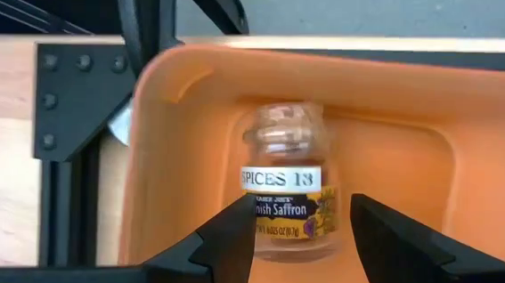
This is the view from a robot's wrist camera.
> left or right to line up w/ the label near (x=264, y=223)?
left
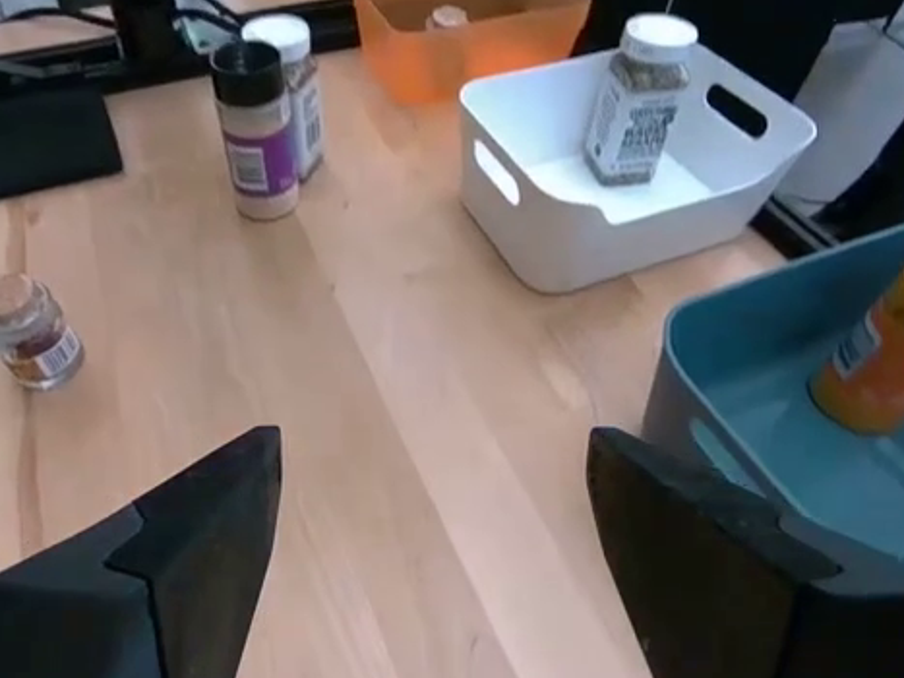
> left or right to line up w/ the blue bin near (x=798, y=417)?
right
